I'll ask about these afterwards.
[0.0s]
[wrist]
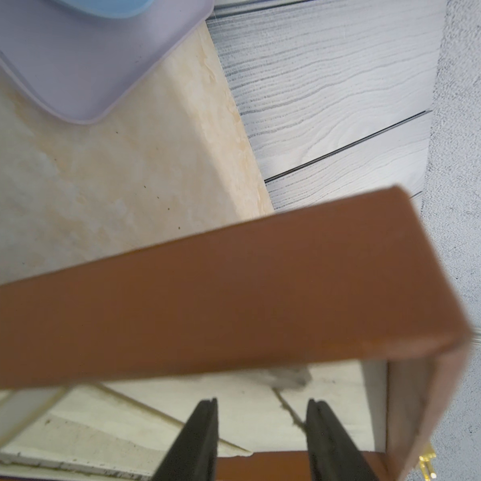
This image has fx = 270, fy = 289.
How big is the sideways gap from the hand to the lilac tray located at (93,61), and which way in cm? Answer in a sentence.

To line the gripper up with the lilac tray located at (93,61), it needs to move 11.7 cm left.

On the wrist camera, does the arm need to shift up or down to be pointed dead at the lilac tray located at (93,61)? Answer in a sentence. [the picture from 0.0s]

In the camera picture, the vertical way to aim at the lilac tray located at (93,61) is up.

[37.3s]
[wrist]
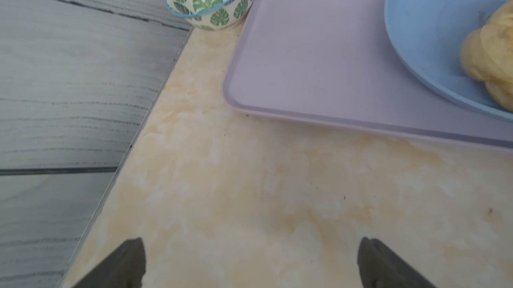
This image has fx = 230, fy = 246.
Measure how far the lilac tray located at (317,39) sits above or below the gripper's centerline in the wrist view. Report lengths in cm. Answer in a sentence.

Aligning the fingers with the lilac tray located at (317,39), as seen in the wrist camera, takes a vertical move of 4.5 cm up.

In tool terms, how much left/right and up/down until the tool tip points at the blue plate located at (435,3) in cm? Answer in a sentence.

The planar move that aligns the end effector with the blue plate located at (435,3) is 17.3 cm right and 7.8 cm up.

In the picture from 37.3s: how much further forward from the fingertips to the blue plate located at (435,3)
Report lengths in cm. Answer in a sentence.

The axial distance from the jaws to the blue plate located at (435,3) is 16.6 cm.

